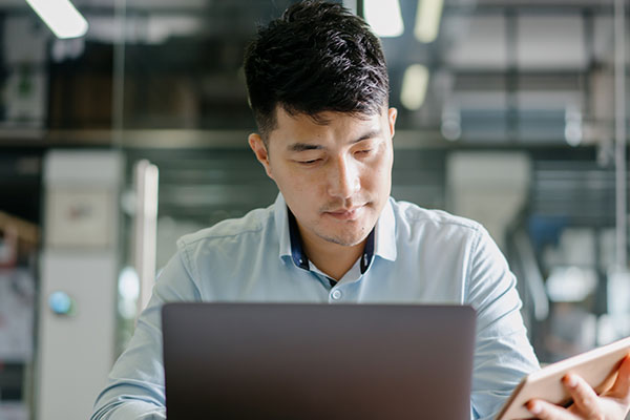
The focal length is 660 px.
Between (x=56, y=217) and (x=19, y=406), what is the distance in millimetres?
971

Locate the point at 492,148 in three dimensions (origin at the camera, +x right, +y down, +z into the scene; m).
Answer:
(0.85, -0.29, 3.13)

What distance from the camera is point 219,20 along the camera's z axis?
3.27 metres

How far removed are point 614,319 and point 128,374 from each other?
2654mm

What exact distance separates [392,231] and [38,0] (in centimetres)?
208

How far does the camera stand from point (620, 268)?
315 cm

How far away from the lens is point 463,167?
3105 millimetres

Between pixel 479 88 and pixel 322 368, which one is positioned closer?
pixel 322 368

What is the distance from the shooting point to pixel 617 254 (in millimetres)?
3135

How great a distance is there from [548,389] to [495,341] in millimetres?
356

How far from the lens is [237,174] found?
304 centimetres

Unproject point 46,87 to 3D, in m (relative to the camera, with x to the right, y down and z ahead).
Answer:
(-1.40, -0.64, 3.44)

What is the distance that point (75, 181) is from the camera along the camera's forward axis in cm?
337

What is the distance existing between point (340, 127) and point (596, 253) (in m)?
2.38

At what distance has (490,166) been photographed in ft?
10.2

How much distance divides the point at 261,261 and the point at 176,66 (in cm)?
209

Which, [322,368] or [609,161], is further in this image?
[609,161]

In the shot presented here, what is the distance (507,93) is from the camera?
317 cm

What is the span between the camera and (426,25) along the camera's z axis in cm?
302

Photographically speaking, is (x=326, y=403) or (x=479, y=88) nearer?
(x=326, y=403)

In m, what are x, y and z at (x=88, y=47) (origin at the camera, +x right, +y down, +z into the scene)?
(-1.14, -0.81, 3.31)
